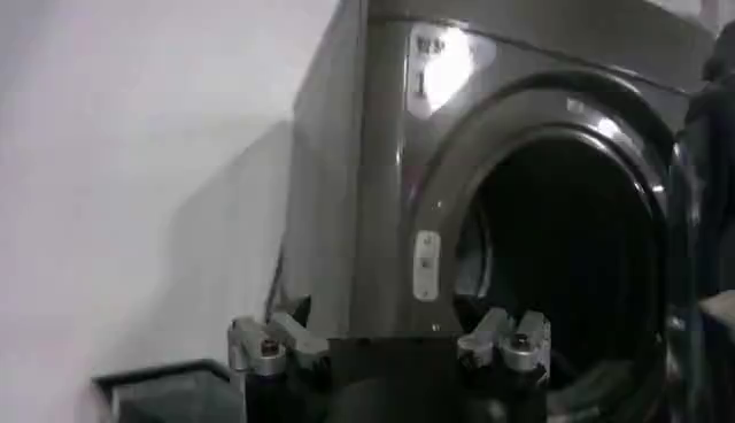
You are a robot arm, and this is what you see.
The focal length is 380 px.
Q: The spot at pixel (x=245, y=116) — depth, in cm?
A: 119.3 centimetres
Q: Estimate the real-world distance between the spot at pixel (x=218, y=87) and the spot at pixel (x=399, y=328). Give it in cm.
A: 102.0 centimetres
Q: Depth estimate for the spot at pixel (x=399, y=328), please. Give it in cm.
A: 47.1 centimetres
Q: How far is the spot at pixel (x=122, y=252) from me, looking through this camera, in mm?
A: 1052 millimetres
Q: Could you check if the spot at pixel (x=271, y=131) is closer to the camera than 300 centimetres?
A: Yes
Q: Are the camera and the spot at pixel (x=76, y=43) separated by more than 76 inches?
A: No
